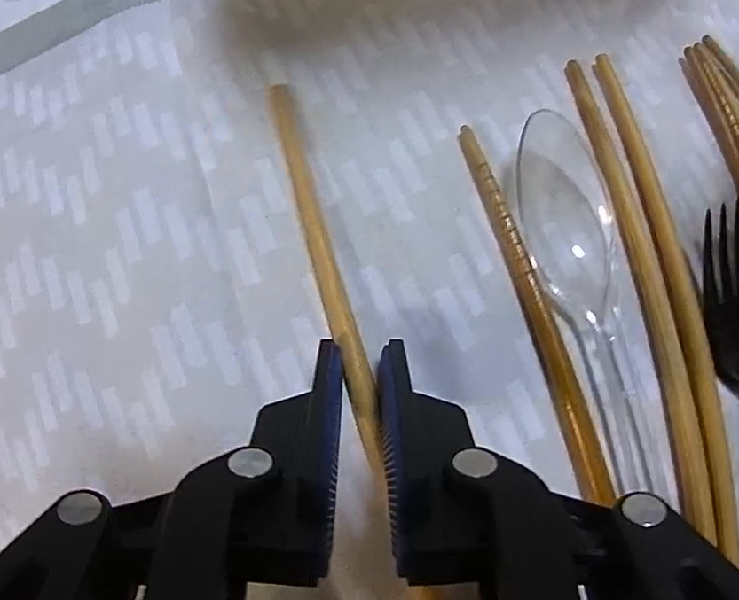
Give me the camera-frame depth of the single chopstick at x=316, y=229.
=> 14.0 centimetres
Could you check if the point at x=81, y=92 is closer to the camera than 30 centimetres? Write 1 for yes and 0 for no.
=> 1
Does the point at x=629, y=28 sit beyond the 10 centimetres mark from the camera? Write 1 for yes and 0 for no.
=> 1
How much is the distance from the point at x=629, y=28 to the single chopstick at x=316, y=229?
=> 12.4 centimetres
